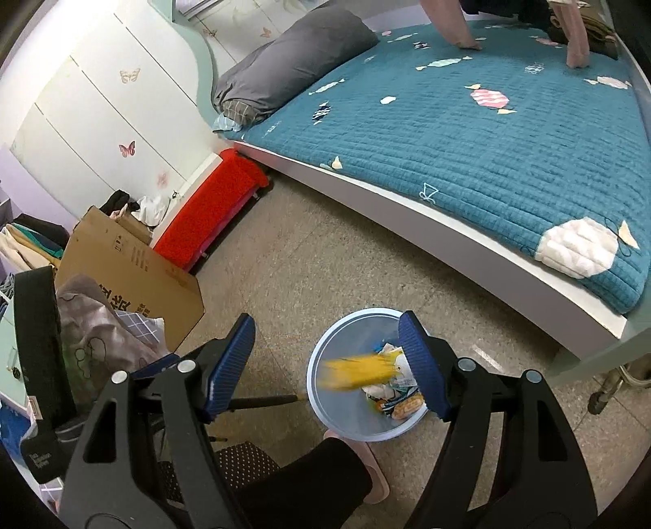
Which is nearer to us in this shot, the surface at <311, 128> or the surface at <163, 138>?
the surface at <311, 128>
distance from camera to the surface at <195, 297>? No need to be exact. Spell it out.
four feet
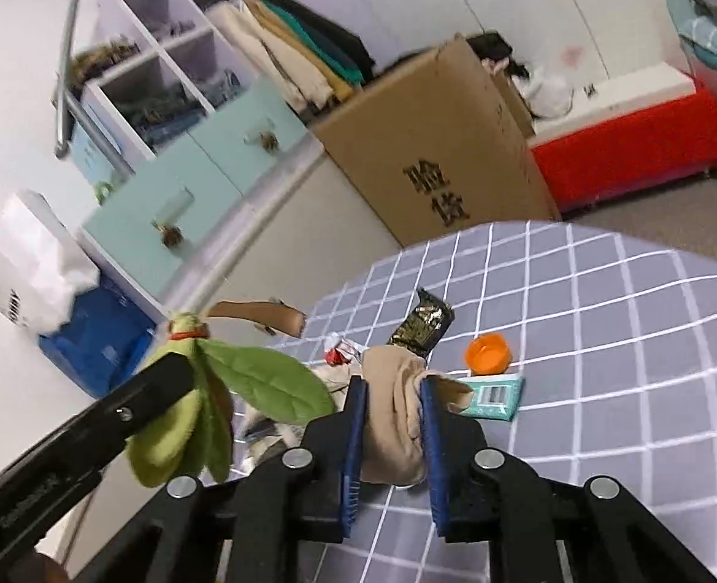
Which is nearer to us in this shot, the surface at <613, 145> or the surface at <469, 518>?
the surface at <469, 518>
